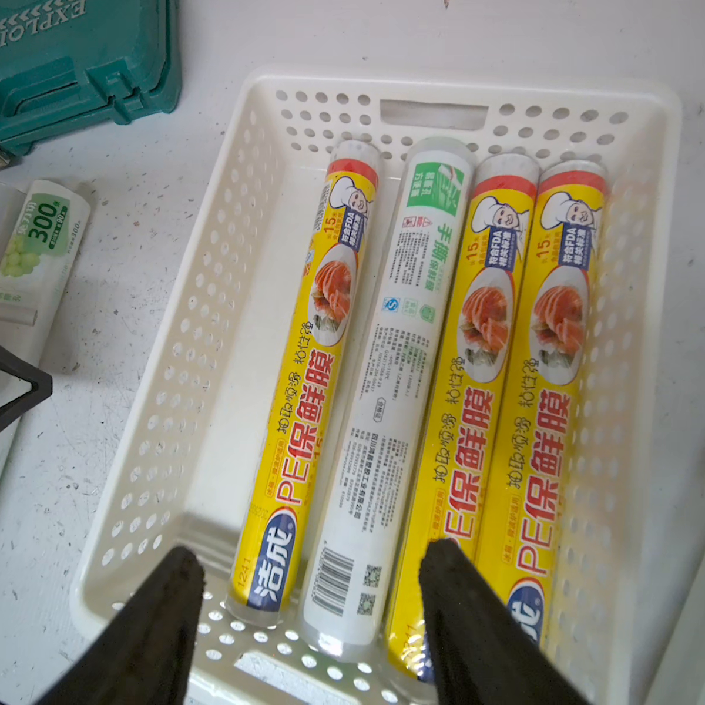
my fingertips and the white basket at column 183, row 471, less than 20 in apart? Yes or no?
yes
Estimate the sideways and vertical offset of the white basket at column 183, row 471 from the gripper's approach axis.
3.3 in to the left, then 4.5 in down
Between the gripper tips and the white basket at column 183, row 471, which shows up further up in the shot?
the white basket at column 183, row 471
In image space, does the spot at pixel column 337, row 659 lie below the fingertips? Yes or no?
yes
